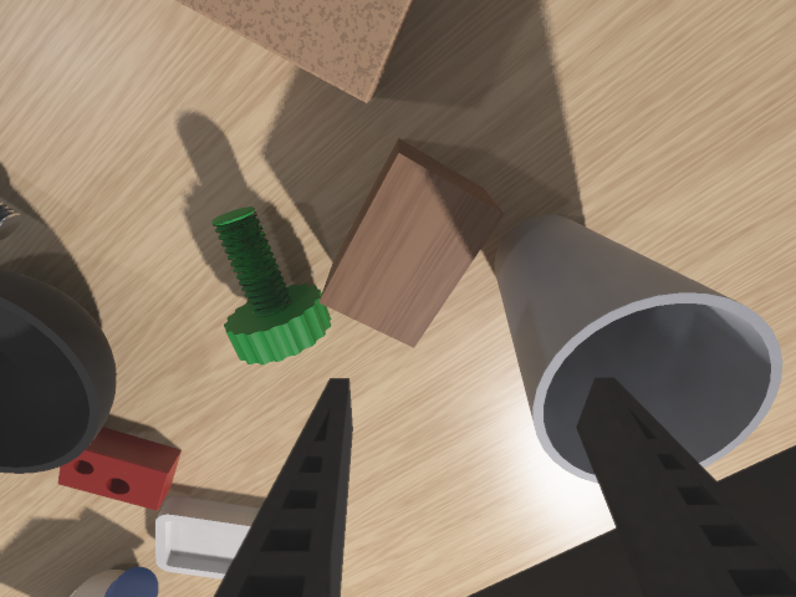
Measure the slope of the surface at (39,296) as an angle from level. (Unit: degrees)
79 deg
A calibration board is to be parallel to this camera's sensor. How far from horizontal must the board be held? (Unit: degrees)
26 deg
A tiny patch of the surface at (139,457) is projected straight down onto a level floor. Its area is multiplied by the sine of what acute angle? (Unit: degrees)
1 deg
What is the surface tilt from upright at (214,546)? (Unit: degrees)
90 deg
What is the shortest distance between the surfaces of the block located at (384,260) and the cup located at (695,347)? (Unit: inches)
0.7 in
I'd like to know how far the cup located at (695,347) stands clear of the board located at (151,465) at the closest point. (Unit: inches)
8.8 in
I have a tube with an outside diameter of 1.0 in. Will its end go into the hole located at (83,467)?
No
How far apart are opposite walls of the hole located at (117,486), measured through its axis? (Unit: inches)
0.6 in
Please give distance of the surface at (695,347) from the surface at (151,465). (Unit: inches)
11.4 in
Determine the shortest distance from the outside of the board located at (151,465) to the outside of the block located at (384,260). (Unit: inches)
6.6 in
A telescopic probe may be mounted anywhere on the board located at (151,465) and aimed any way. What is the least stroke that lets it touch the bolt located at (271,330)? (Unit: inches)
4.4 in
